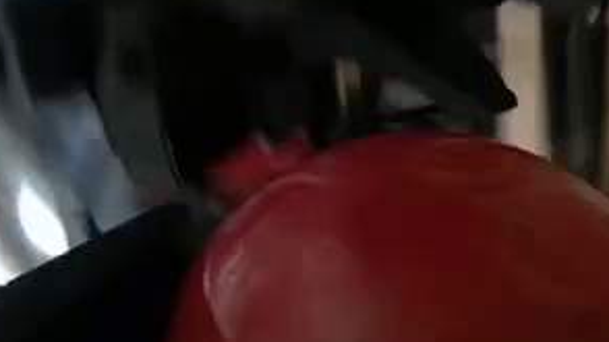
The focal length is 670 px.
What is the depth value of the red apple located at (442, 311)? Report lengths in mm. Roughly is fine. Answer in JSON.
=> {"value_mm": 66}
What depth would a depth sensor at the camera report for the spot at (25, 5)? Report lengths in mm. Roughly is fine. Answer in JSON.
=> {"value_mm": 290}
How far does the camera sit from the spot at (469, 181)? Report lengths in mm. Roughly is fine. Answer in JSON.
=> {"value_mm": 77}
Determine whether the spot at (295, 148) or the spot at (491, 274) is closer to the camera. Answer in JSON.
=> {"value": "spot at (491, 274)"}
